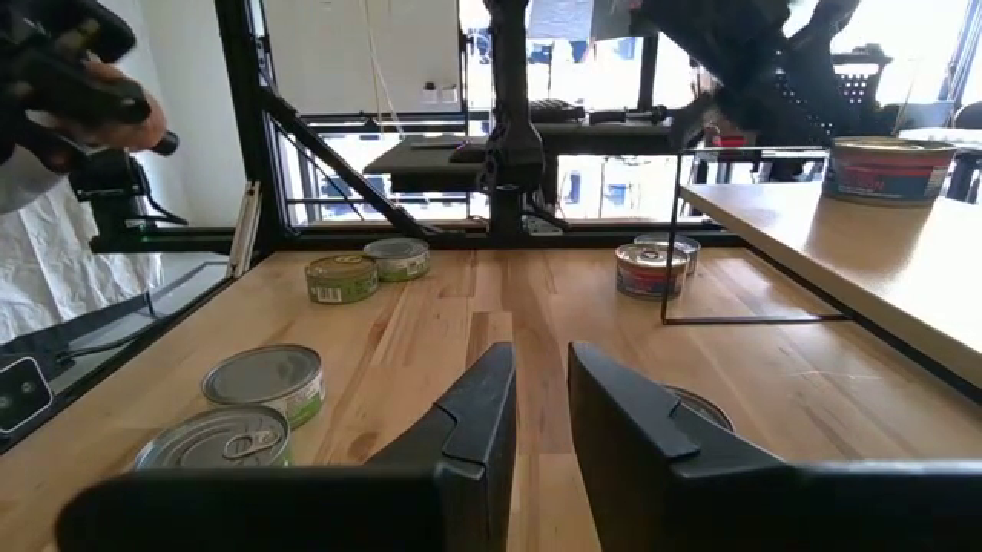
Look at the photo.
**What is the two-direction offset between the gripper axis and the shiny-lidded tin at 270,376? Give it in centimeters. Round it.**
Move the gripper 19 cm left and 15 cm down.

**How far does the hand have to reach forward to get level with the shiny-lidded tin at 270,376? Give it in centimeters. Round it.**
23 cm in the pointing direction.

